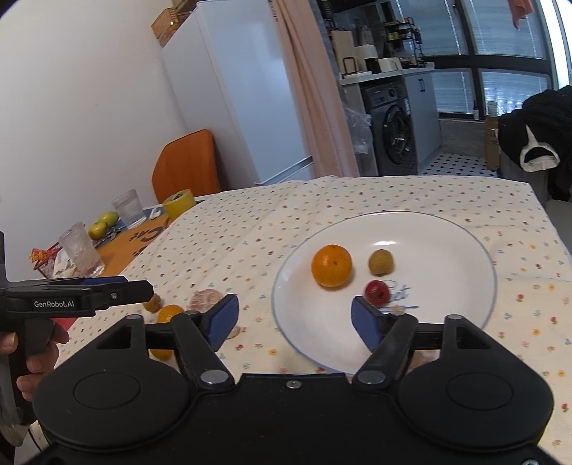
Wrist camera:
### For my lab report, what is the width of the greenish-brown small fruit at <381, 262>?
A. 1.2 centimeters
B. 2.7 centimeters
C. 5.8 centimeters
B

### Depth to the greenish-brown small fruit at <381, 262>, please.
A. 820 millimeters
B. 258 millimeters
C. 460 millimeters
B

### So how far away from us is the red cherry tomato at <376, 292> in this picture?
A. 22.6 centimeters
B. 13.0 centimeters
A

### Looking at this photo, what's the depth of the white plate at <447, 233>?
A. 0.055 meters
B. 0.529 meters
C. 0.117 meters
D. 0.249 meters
D

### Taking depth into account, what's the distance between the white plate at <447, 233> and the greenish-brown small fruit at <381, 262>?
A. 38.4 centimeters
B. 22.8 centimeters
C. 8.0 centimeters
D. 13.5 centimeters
C

